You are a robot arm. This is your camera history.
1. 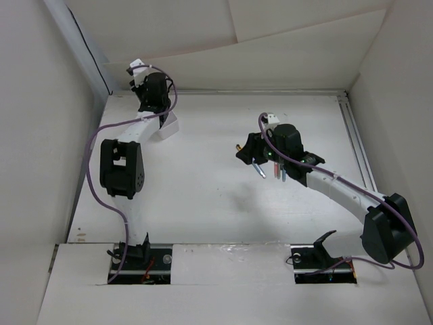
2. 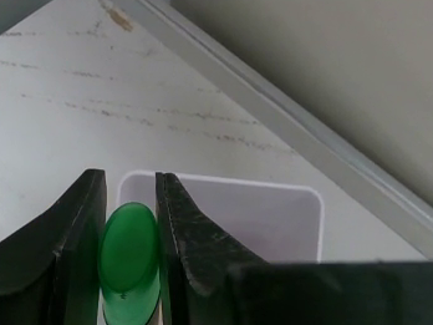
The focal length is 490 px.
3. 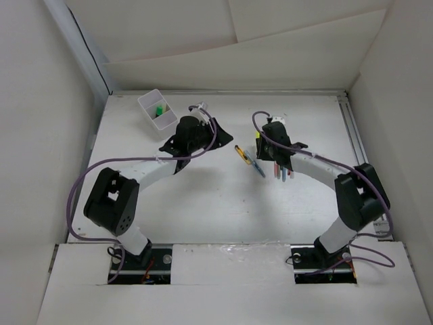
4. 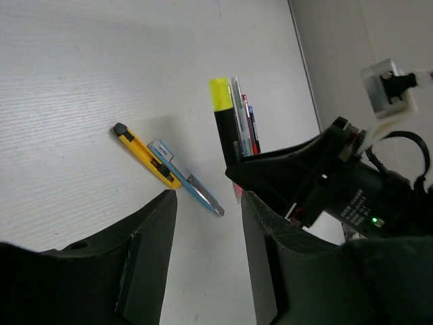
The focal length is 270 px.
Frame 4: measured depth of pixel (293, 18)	24.2 inches
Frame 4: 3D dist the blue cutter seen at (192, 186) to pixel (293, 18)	20.1 inches
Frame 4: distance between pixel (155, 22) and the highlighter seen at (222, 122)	6.5 inches
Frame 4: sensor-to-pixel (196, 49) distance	14.7 inches
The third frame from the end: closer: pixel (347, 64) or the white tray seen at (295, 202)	the white tray seen at (295, 202)
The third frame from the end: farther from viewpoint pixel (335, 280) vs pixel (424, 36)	pixel (424, 36)
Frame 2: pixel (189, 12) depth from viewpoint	20.6 inches
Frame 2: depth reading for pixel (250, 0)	16.9 inches
